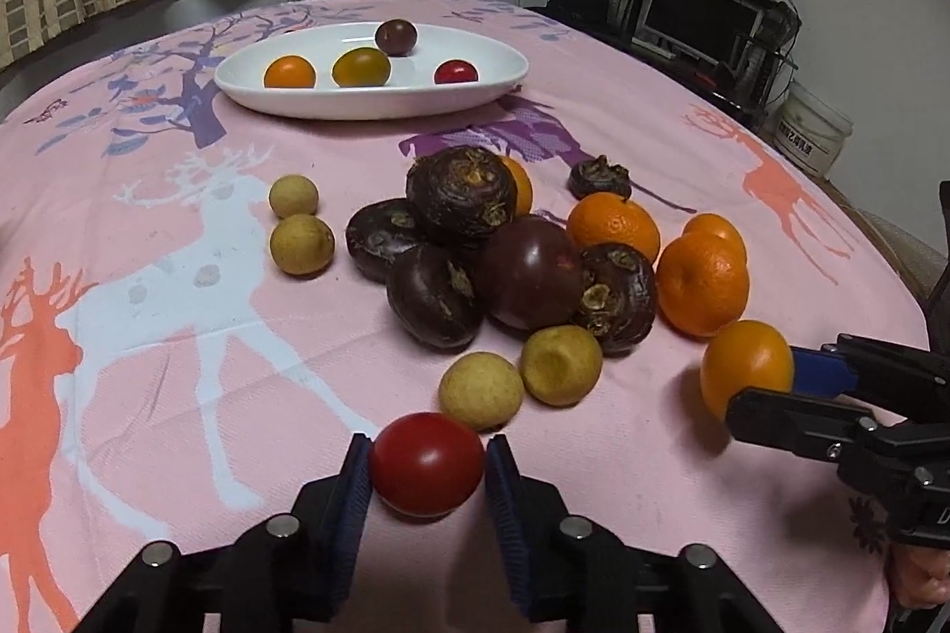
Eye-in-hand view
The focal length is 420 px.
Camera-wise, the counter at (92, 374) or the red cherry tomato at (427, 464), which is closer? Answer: The red cherry tomato
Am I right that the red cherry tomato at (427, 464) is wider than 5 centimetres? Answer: Nope
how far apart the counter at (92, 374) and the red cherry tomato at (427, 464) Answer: 14.0 centimetres
